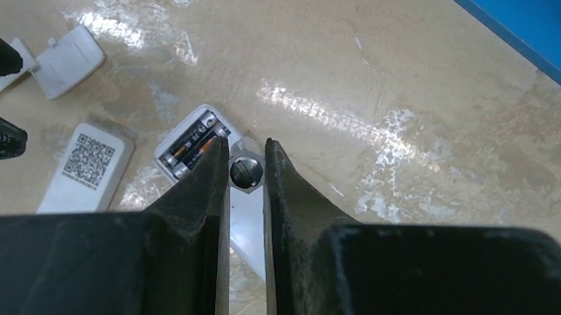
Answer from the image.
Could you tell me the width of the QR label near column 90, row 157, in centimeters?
It measures about 2.5 centimeters.
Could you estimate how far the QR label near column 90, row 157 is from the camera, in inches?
9.6 inches.
